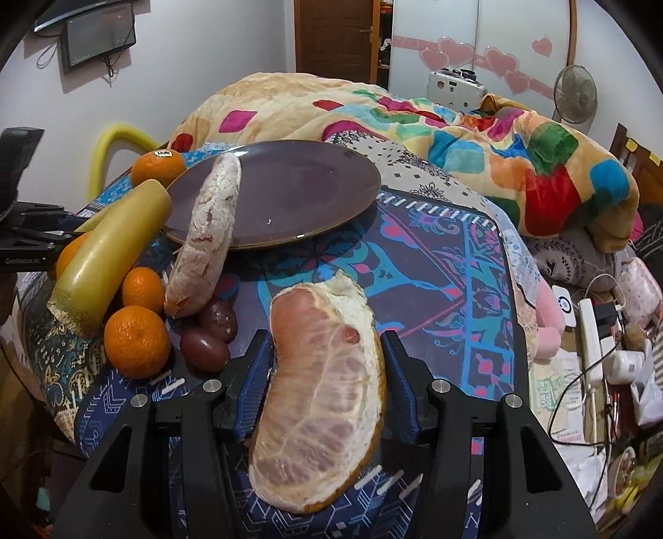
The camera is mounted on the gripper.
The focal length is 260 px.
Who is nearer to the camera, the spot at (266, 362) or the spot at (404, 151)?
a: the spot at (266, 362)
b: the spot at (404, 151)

a

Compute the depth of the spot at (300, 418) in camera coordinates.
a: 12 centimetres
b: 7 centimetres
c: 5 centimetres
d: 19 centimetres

b

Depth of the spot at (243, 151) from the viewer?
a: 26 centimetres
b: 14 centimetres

a

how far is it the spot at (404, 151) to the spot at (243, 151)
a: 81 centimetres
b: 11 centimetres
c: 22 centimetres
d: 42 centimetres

c

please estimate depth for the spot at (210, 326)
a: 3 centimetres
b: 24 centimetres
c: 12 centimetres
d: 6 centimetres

c

